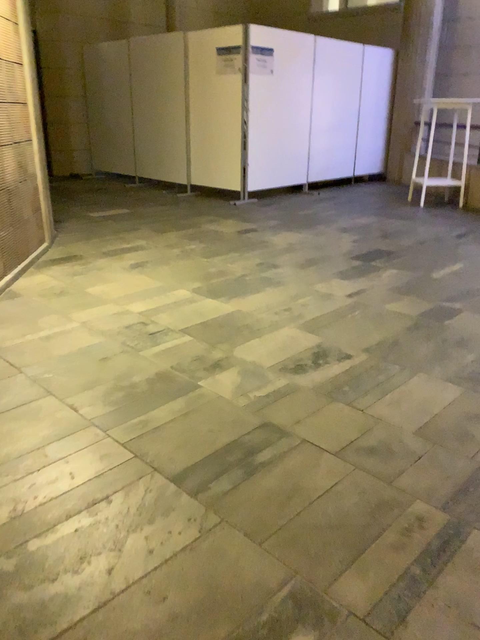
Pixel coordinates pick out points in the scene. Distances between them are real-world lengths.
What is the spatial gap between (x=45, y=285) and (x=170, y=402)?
68.8 inches

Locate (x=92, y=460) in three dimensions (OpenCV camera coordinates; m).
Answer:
(-0.47, 0.47, 1.69)

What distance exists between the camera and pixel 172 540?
1371 millimetres

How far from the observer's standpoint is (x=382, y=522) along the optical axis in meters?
1.44

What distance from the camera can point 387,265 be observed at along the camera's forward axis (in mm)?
3967

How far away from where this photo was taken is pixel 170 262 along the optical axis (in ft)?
12.9

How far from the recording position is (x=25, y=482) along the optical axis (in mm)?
1582

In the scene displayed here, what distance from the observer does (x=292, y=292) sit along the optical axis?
3.34 m

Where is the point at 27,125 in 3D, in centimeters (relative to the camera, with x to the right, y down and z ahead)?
(-136, -121, 341)

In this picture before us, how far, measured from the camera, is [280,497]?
1.54 m

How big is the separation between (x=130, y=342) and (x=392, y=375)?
48.2 inches

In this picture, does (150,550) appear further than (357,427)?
No

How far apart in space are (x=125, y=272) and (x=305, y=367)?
180 cm

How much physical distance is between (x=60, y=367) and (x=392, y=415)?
1392mm

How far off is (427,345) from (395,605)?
1.56 meters

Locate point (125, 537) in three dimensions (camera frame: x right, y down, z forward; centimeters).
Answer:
(-30, 58, 138)

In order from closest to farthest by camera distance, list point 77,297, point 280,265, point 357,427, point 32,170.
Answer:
point 357,427
point 77,297
point 32,170
point 280,265

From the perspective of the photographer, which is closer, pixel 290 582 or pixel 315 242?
pixel 290 582

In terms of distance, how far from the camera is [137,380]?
7.22 ft

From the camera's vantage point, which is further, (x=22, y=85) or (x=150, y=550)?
(x=22, y=85)

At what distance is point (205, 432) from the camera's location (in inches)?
73.0

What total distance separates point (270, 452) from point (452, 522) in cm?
58

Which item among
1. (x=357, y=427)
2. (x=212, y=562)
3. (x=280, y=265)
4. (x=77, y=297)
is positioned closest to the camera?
(x=212, y=562)
